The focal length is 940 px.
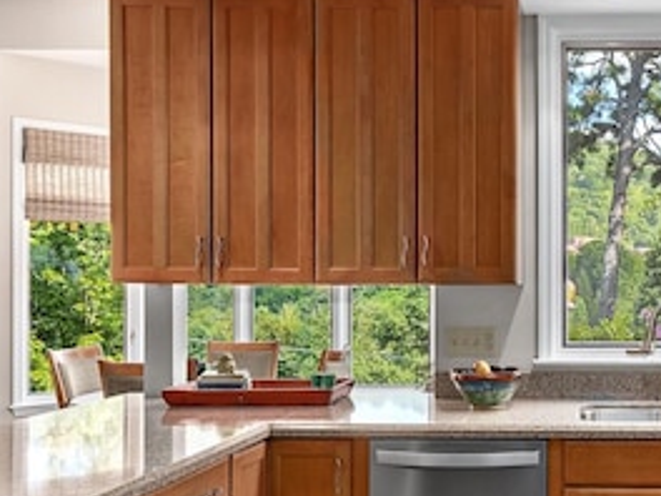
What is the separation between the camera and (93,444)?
2.65 m

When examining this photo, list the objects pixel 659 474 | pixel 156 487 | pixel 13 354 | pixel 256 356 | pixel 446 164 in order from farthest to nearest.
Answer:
1. pixel 13 354
2. pixel 256 356
3. pixel 446 164
4. pixel 659 474
5. pixel 156 487

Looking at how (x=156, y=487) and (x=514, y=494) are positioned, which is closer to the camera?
(x=156, y=487)

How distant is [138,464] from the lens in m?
2.33

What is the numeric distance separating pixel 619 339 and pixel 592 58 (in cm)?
113

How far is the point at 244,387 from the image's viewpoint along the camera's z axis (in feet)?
11.5

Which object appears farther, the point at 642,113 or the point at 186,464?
the point at 642,113

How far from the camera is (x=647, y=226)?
3.64 metres

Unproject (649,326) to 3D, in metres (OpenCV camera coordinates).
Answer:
(1.20, 0.29, 3.40)

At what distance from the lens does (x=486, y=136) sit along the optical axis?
130 inches

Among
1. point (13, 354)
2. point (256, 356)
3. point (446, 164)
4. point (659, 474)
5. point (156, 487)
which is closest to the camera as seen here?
point (156, 487)

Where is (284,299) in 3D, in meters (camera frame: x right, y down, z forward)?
(-0.21, 0.26, 4.70)

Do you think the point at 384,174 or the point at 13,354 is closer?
the point at 384,174

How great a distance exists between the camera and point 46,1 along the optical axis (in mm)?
5469

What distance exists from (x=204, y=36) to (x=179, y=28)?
0.09 m

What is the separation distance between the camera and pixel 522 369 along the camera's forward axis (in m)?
3.61

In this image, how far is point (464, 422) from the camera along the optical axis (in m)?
3.00

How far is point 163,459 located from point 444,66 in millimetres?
1711

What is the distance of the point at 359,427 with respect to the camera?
9.78ft

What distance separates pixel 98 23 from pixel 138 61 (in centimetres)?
206

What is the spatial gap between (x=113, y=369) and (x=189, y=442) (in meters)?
2.48

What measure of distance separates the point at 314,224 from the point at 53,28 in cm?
271

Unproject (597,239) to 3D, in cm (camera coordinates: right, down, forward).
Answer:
(107, -4, 366)
